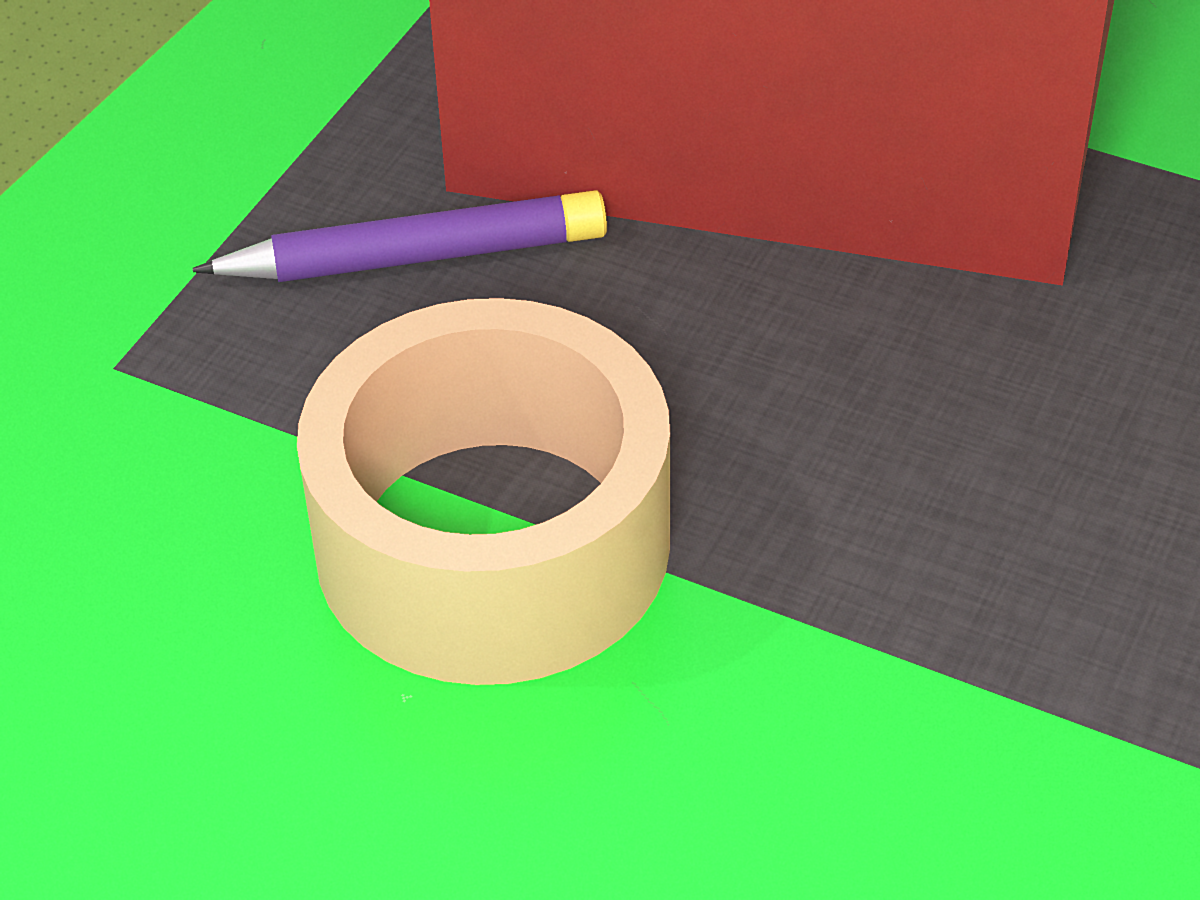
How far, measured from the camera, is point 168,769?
658mm

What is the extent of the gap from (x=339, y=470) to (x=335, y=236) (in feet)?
0.437

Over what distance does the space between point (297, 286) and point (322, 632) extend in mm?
139

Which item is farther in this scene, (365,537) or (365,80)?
(365,80)

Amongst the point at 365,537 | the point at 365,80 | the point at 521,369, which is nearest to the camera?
the point at 365,537

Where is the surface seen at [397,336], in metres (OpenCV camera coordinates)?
(-0.057, -0.032, 0.697)

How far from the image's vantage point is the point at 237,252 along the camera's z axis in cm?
77.6

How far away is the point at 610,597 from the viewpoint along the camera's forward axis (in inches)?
26.27

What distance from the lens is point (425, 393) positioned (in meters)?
0.710

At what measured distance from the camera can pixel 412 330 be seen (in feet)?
2.292

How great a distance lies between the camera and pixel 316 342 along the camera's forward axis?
76.4 centimetres

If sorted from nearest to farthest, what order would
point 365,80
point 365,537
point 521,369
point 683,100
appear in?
1. point 365,537
2. point 521,369
3. point 683,100
4. point 365,80

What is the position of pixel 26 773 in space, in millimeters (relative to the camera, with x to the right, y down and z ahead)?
(-152, 86, 658)

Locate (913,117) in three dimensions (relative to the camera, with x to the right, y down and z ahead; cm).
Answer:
(9.3, -9.9, 74.0)

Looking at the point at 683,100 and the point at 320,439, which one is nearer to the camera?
the point at 320,439

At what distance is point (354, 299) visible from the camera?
77.7 cm

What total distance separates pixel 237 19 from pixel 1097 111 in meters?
0.299

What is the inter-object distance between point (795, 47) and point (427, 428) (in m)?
0.156

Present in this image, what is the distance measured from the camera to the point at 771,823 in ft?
2.107

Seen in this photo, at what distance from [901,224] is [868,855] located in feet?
0.730

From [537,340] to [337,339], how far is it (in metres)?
0.092

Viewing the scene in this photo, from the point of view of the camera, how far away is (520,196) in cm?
80.4
